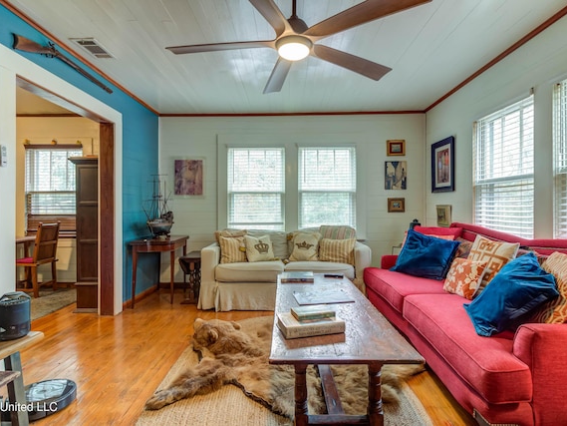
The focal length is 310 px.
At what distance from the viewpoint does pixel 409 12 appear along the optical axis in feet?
7.07

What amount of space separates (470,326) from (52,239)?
4924mm

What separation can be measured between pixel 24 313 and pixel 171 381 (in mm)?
966

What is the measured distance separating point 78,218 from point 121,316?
1187 millimetres

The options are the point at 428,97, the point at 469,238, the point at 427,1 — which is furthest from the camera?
the point at 428,97

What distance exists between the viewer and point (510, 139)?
2.78m

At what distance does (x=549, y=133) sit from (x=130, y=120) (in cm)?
419

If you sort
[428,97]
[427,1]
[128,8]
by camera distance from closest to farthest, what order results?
[427,1], [128,8], [428,97]

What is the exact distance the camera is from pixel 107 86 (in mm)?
3291

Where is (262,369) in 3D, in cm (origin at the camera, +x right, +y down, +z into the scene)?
(-14, 108, 216)

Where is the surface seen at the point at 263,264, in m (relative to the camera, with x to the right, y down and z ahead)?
(-0.23, 0.60, 3.61)

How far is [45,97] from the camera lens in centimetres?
264

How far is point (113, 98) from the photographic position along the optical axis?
3.45 metres

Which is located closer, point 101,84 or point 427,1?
point 427,1

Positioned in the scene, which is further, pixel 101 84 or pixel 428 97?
pixel 428 97

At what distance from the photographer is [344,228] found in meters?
4.12

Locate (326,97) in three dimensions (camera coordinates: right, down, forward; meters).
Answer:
(0.54, -1.45, 3.88)

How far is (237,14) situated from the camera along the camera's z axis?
7.19 feet

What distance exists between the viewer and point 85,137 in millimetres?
4746

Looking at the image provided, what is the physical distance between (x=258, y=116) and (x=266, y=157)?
61 centimetres

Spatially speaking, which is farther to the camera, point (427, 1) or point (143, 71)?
point (143, 71)

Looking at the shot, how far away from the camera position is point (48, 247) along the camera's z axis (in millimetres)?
4261

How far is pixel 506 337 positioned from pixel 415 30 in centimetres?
222
